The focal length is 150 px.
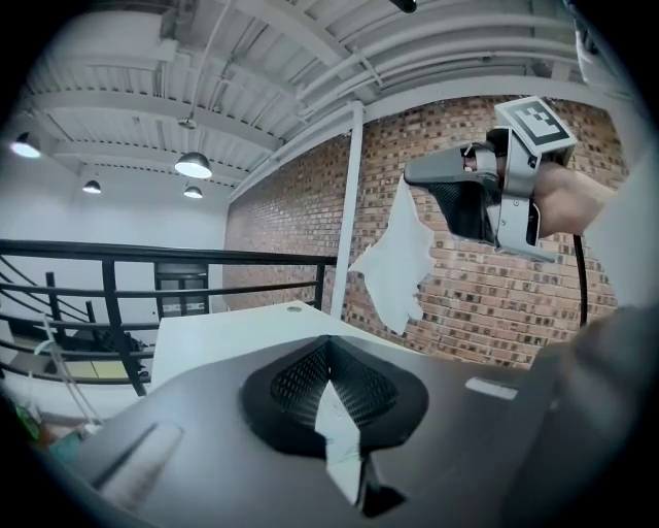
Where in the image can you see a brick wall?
[484, 299]

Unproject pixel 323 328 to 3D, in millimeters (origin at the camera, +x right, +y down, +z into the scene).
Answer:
(-14, 242, 528)

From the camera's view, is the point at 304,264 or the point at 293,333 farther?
the point at 304,264

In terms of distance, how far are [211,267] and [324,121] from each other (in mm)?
6056

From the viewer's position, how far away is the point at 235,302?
3.896 meters

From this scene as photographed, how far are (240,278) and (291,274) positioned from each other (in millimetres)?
2286

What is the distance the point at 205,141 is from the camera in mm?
2210

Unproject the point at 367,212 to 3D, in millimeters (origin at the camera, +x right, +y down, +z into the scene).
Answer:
(332, -404, 1264)

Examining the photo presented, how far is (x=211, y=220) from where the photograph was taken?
4646mm

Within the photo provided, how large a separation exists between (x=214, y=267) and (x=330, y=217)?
573.3 cm

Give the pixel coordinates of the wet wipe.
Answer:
(396,263)

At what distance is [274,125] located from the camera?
6.605 feet

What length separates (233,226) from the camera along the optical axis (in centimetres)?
436.2

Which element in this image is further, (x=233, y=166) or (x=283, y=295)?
(x=233, y=166)

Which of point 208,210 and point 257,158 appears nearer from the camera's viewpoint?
point 257,158

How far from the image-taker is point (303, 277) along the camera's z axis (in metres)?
1.818

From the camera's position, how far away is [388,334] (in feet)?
3.555

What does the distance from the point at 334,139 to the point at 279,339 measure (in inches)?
79.29

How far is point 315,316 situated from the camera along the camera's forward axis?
62.3 centimetres
